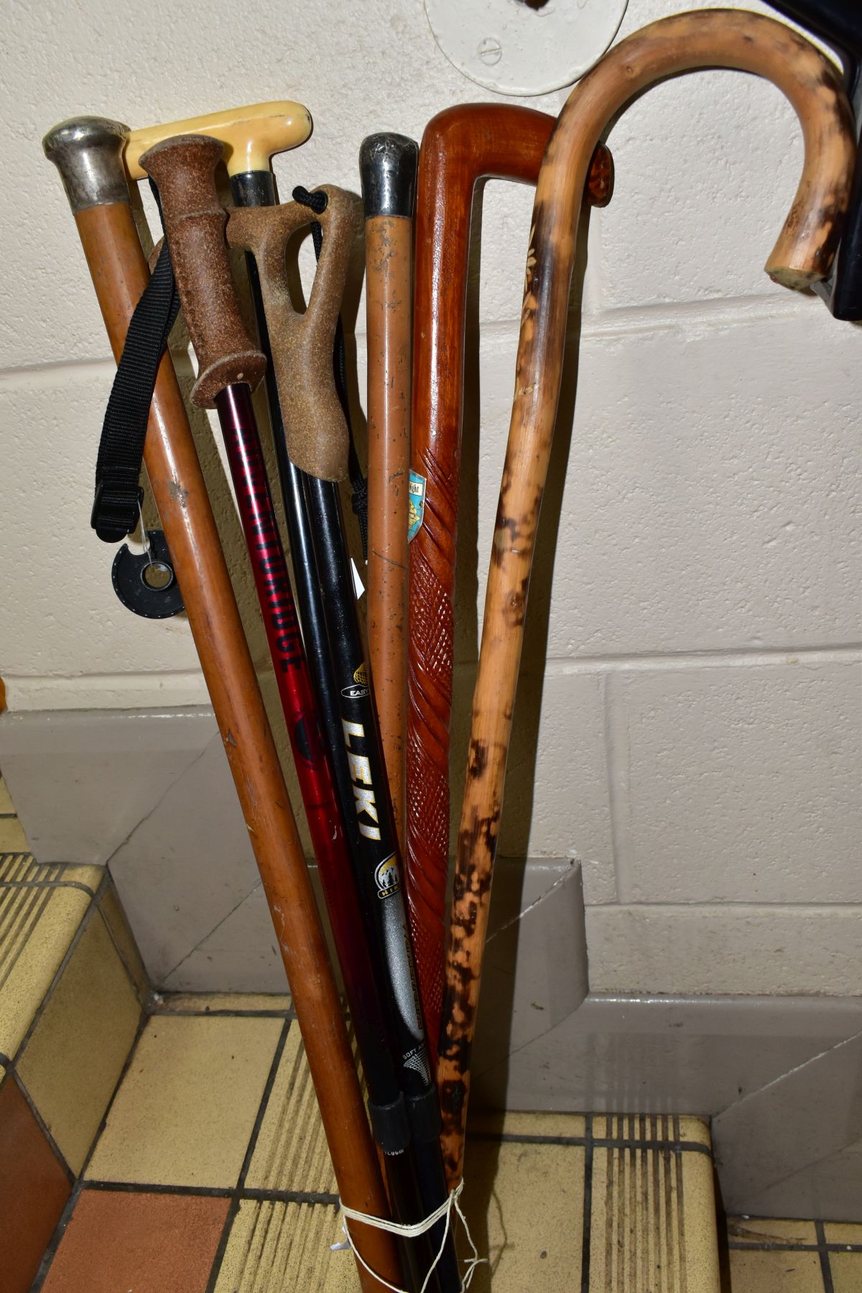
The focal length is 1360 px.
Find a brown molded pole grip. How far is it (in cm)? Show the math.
Location: (308, 327)
Endpoints: (289, 203), (321, 478)
Size in the image = sqrt((321 - 289)^2 + (478 - 203)^2) = 277 px
Actual size ≈ 14.8 cm
Distance from the camera = focal length * actual size / size in the image = 1360 * 14.8 / 277 = 72.7 cm
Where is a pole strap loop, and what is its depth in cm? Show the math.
Location: (132, 406)
Endpoints: (103, 541), (153, 187)
Size in the image = sqrt((153 - 103)^2 + (541 - 187)^2) = 358 px
Actual size ≈ 19.6 cm
Distance from the camera = focal length * actual size / size in the image = 1360 * 19.6 / 358 = 74.5 cm
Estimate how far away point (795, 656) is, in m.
0.873
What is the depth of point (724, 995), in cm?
100.6
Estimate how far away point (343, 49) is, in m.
0.735
